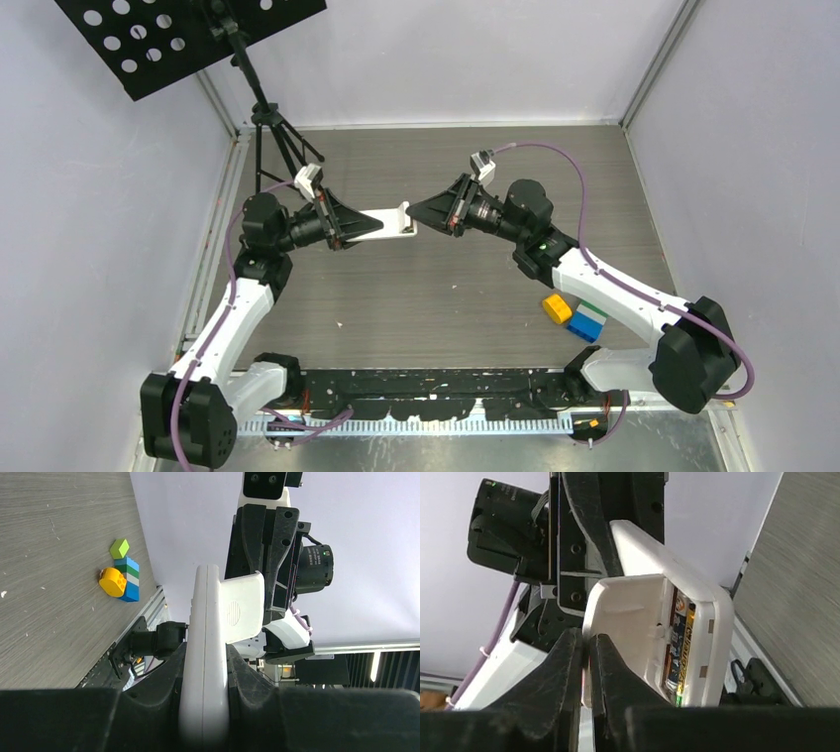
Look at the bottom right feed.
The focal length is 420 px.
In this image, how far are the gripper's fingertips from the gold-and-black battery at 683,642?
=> 33 millimetres
